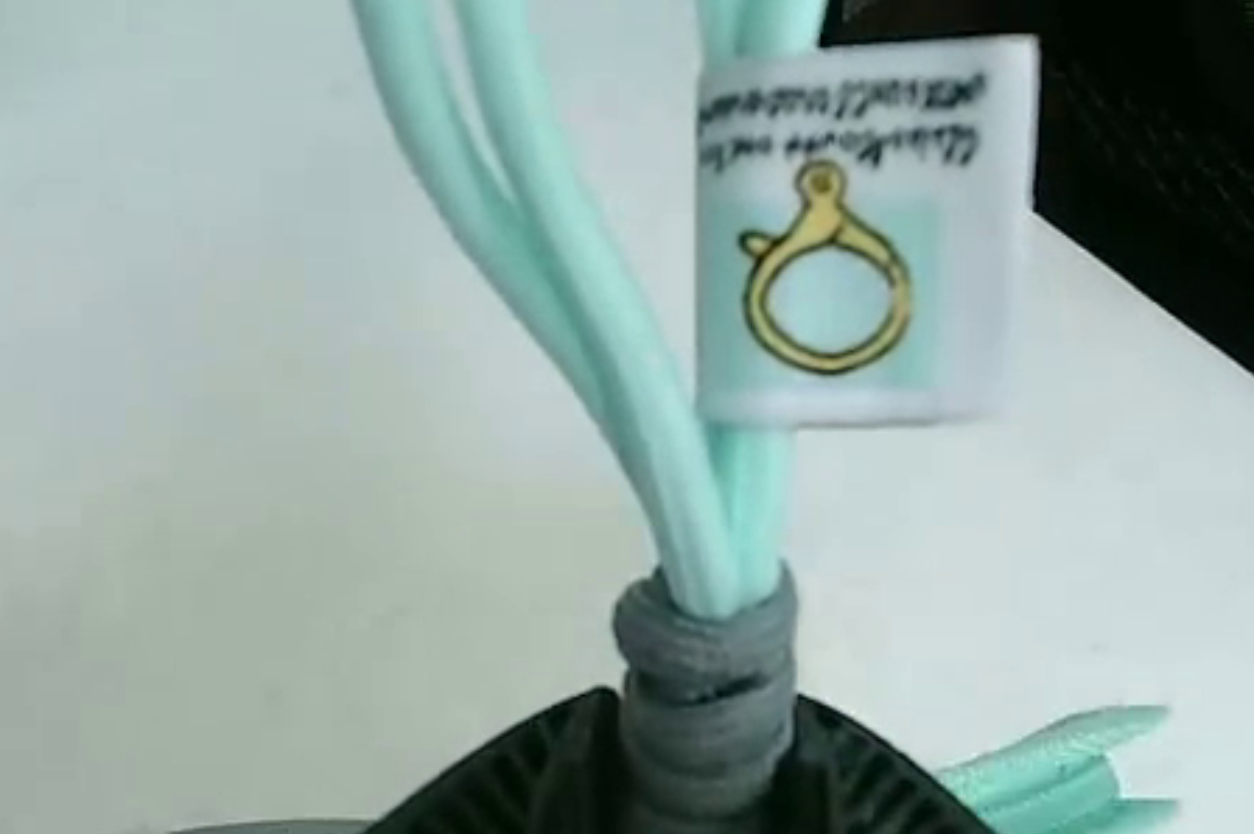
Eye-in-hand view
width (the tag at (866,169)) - 0.03 meters.
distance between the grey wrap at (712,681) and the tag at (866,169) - 0.05 meters.
